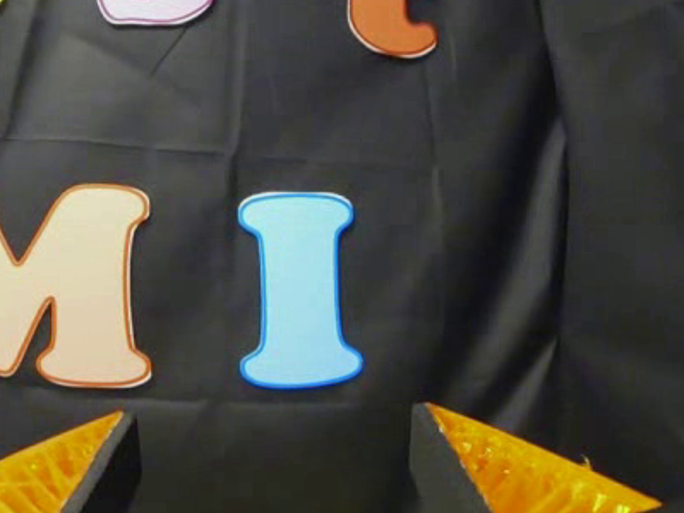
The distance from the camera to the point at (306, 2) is 33.3 in.
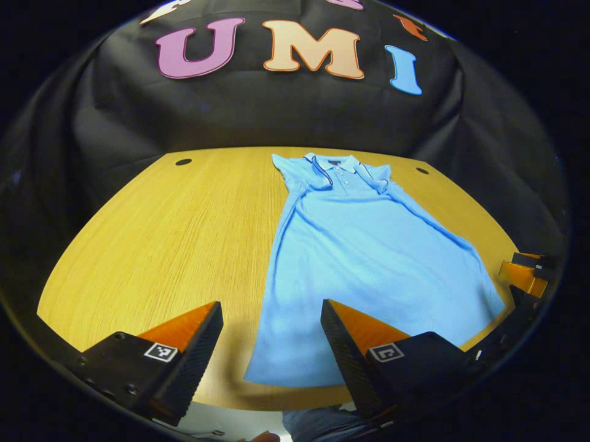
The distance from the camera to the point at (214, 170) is 17.6 in.
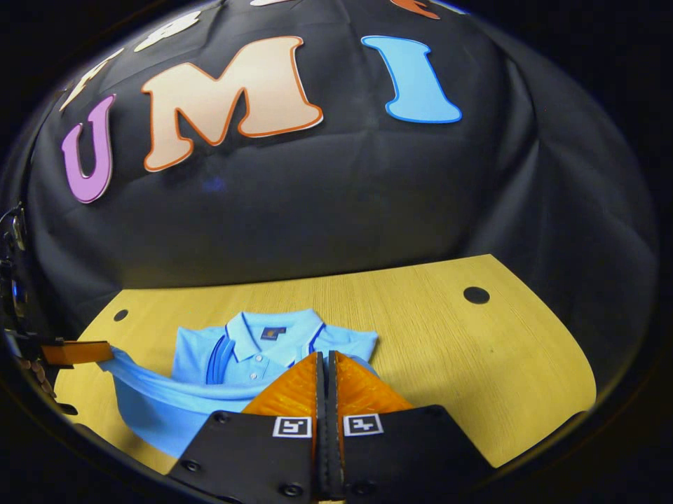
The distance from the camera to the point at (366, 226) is 17.0 in.
